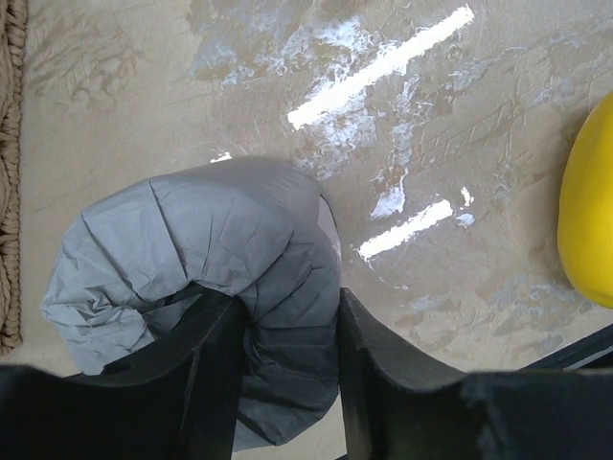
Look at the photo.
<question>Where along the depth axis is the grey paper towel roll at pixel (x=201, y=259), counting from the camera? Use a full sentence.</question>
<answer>The grey paper towel roll at pixel (x=201, y=259) lies at roughly 11.8 cm from the camera.</answer>
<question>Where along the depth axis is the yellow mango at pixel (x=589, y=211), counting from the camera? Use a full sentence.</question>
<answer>The yellow mango at pixel (x=589, y=211) lies at roughly 18.5 cm from the camera.</answer>
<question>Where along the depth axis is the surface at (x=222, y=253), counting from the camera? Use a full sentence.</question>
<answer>The surface at (x=222, y=253) lies at roughly 11.8 cm from the camera.</answer>
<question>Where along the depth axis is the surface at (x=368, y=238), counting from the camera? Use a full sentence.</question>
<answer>The surface at (x=368, y=238) lies at roughly 23.3 cm from the camera.</answer>
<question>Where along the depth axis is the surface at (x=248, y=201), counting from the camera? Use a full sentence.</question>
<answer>The surface at (x=248, y=201) lies at roughly 11.7 cm from the camera.</answer>
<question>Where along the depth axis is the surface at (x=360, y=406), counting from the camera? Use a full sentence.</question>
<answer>The surface at (x=360, y=406) lies at roughly 7.6 cm from the camera.</answer>
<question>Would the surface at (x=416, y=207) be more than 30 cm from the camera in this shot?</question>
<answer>No.</answer>
